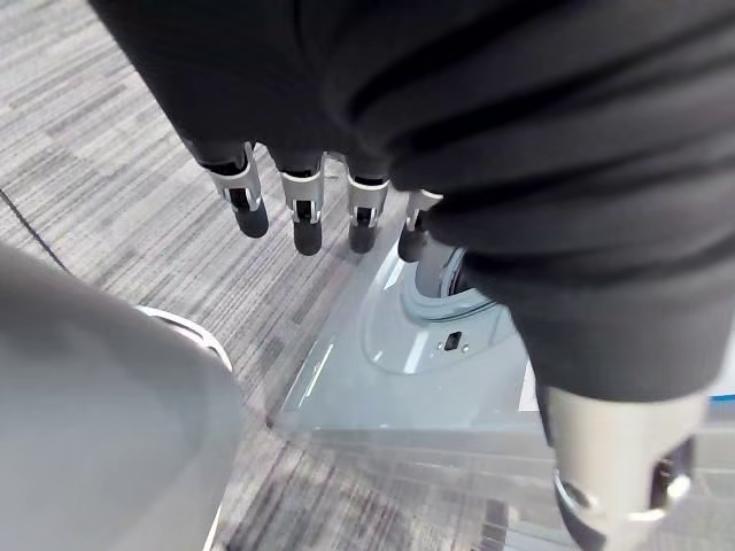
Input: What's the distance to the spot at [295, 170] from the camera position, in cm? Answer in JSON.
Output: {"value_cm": 14.4}
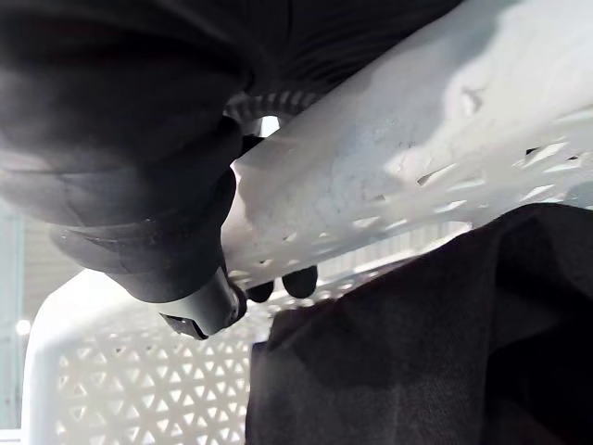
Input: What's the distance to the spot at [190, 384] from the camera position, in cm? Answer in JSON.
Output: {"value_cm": 20.1}
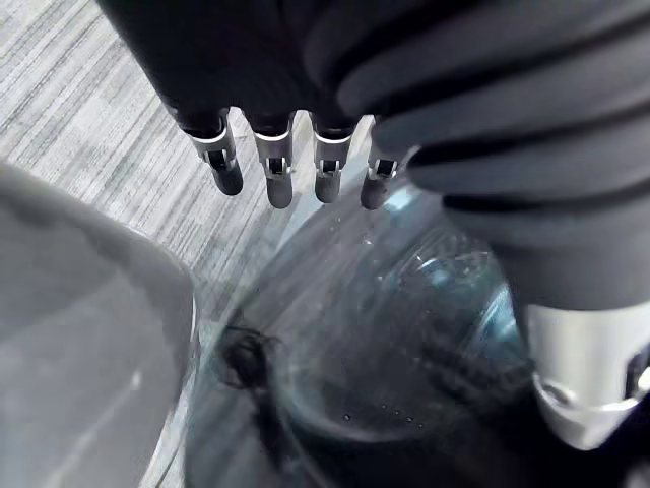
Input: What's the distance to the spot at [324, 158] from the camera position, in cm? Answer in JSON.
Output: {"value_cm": 15.4}
